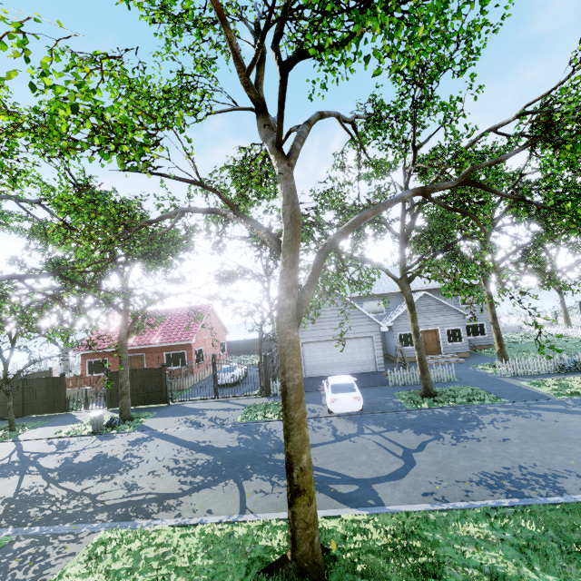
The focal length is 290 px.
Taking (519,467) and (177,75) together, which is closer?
(519,467)

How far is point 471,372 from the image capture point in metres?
19.1

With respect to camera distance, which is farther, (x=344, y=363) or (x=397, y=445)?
(x=344, y=363)

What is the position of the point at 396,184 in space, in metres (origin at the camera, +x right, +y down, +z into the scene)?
(6.45, -6.45, 17.72)

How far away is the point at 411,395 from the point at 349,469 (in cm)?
791

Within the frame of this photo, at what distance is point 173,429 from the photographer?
47.5ft

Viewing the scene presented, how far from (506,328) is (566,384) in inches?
1066

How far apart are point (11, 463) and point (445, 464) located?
16.9 metres

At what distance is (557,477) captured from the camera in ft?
25.3

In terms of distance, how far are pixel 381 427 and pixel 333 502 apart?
5289mm

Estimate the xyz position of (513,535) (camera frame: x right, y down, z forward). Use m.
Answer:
(4.55, 4.99, 5.93)

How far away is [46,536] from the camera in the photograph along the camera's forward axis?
7363mm

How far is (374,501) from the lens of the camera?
7.49m

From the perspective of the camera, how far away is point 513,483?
764 cm

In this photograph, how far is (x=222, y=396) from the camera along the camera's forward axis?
1955 centimetres

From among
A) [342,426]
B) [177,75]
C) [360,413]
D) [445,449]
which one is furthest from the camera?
[360,413]

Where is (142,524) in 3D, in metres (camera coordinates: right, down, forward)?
(-3.82, 6.05, 7.52)

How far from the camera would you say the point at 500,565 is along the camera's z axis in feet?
17.2

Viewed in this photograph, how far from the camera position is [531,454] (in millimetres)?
8938

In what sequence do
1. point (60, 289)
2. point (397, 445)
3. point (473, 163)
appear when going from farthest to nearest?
1. point (60, 289)
2. point (473, 163)
3. point (397, 445)

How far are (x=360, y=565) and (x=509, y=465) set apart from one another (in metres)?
5.86

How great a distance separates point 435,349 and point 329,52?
24.6 metres
